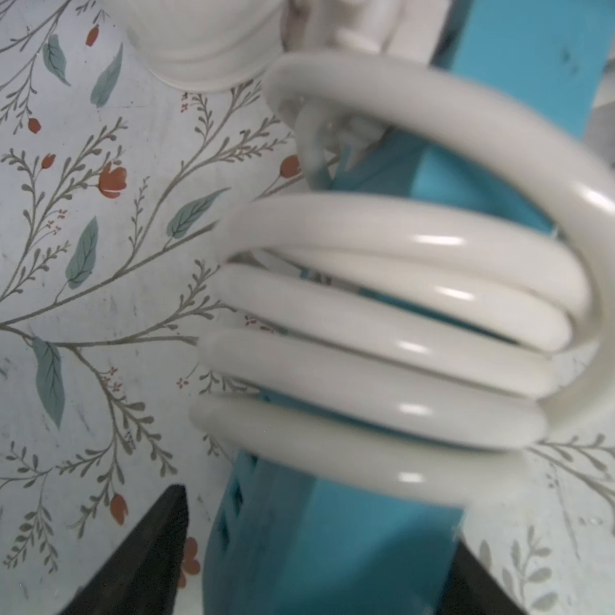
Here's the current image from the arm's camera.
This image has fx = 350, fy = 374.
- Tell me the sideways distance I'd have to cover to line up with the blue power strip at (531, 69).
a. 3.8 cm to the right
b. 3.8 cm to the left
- a.
